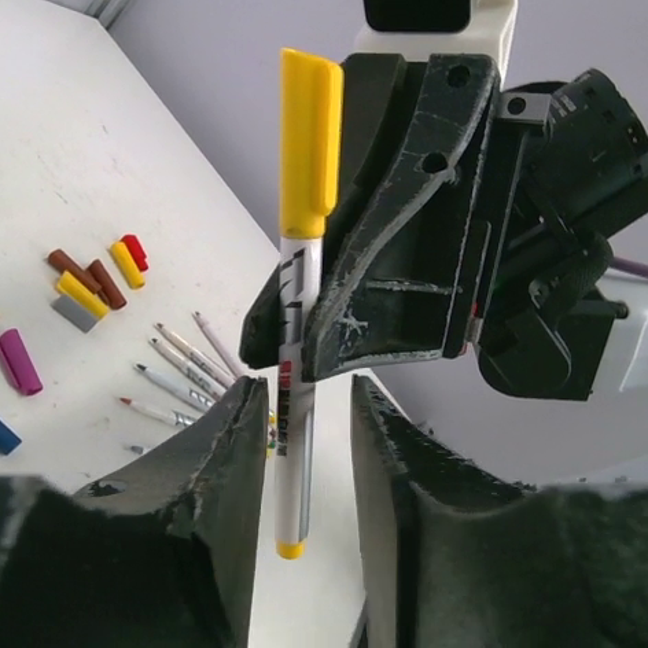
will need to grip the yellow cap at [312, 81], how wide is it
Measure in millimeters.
13 millimeters
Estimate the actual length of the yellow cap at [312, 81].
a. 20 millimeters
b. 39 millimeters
b
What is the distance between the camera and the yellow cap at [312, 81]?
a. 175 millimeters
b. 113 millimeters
b
